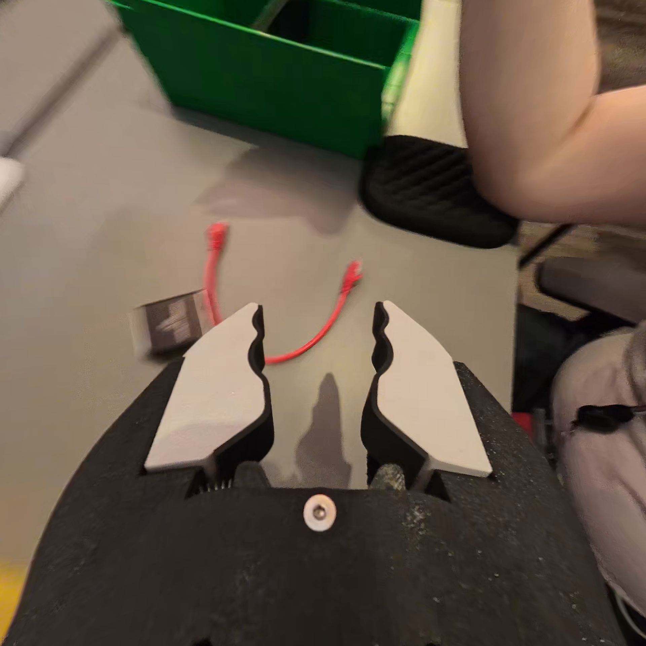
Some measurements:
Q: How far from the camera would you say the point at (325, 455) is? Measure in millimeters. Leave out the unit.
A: 229
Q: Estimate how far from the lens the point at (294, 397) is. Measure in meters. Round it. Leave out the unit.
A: 0.24
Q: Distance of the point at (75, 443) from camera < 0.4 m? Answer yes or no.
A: yes
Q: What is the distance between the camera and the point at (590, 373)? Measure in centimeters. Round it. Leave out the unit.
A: 33
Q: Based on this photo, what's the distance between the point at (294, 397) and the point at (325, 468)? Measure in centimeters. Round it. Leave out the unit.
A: 6
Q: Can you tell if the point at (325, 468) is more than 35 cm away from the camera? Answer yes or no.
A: no
